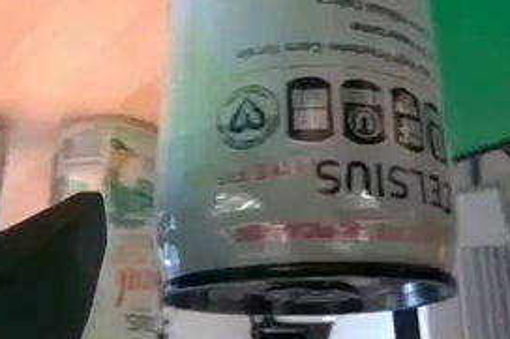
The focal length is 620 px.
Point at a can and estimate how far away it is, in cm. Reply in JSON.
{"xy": [306, 68], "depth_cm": 10.4}
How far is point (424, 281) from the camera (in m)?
0.101
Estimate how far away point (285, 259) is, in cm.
9.4
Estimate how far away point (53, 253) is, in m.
0.086
